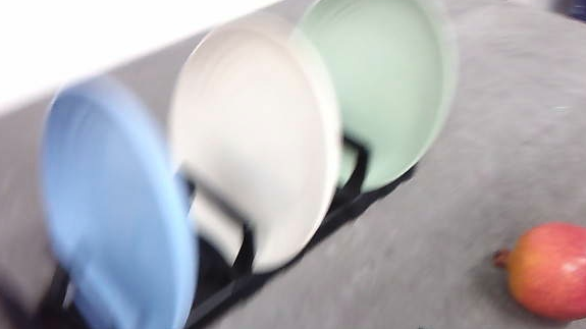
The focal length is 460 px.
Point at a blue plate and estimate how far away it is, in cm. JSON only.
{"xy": [116, 205], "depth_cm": 37.8}
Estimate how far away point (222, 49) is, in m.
0.41
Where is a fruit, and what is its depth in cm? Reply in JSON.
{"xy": [560, 263], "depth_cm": 36.4}
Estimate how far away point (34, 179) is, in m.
0.55
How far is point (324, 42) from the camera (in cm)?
50.4
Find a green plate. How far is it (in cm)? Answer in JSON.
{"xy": [385, 42], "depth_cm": 46.8}
